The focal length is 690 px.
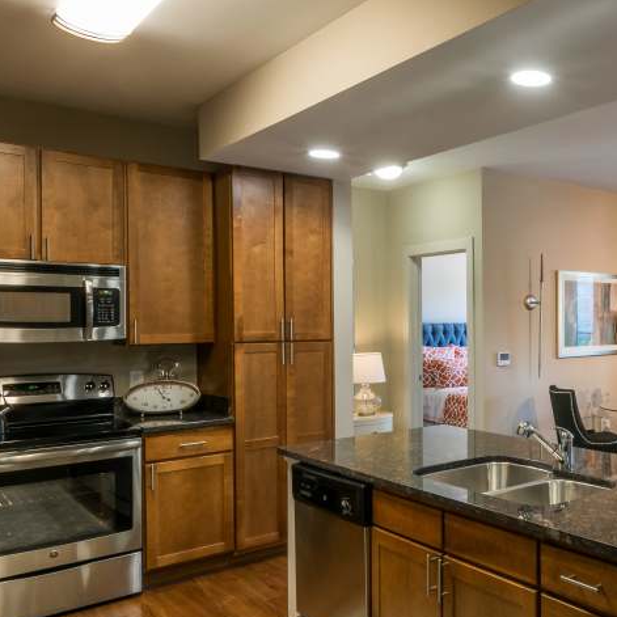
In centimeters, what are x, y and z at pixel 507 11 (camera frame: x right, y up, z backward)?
(56, 84, -192)

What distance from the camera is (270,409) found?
13.3ft

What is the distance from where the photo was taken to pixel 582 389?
597 centimetres

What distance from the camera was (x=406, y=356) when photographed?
5987mm

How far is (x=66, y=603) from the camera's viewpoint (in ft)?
11.3

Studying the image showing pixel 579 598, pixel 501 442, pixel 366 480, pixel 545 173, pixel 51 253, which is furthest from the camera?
pixel 545 173

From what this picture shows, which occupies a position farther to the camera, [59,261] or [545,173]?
[545,173]

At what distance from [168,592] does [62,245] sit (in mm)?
1885

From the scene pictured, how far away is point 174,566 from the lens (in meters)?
3.80

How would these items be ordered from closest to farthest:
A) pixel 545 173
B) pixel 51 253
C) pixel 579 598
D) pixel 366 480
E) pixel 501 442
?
pixel 579 598
pixel 366 480
pixel 501 442
pixel 51 253
pixel 545 173

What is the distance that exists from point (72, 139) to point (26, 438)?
66.3 inches

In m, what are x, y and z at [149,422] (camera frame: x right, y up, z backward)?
(-0.85, -0.62, -3.84)

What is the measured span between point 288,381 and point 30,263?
1.52 metres

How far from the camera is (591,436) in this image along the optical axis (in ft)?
16.8

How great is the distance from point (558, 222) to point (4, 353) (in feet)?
14.3

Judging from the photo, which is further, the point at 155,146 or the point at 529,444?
the point at 155,146

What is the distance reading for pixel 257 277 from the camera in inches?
158

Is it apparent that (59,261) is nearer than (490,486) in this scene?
No

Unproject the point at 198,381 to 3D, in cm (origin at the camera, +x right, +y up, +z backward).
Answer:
(-67, -45, -435)

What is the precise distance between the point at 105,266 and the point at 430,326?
456 cm

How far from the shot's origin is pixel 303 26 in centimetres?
276

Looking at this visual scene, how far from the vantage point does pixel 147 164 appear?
4.00 m

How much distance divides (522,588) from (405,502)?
0.53 meters
